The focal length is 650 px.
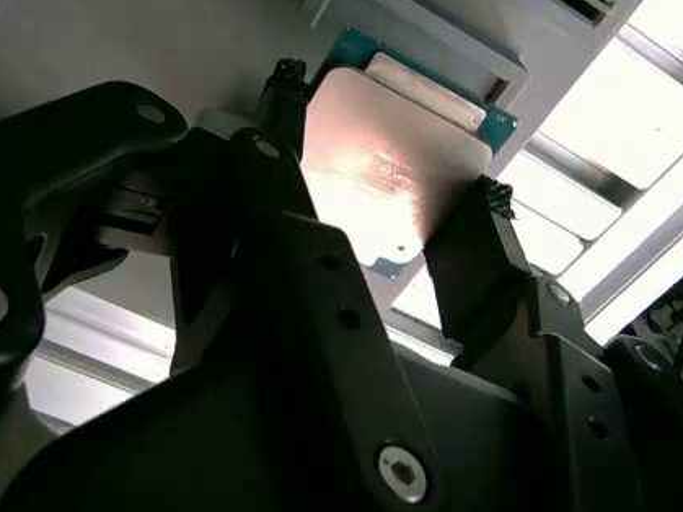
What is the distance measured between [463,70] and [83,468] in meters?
0.130

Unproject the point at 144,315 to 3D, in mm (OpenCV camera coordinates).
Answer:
(-68, 20, 225)

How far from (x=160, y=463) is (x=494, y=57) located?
0.416 ft

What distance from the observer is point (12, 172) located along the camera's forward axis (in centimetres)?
8.1

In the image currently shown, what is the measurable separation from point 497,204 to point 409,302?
9.1 cm

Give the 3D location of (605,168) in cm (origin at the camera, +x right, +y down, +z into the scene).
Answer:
(8.1, -2.7, 19.7)

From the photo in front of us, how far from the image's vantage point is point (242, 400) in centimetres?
7.3

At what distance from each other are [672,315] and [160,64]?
1.359 m

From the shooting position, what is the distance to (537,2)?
13.7 centimetres

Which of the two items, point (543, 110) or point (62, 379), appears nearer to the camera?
point (543, 110)

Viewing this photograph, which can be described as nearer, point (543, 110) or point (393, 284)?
point (543, 110)

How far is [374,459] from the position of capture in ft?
0.209

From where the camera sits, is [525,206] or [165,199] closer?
[165,199]

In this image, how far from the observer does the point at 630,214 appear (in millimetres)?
207

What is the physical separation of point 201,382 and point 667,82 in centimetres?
16.4

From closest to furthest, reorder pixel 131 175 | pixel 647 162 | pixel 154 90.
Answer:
pixel 131 175 → pixel 154 90 → pixel 647 162

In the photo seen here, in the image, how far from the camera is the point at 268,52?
0.165 meters

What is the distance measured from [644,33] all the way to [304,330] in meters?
0.147

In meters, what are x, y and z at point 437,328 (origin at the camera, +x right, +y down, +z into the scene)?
(0.035, 0.026, 0.237)

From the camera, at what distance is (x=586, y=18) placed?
13.8 centimetres

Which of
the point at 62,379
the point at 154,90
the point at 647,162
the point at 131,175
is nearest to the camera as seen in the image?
the point at 131,175

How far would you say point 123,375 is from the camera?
0.251m

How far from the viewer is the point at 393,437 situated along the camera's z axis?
0.219 feet
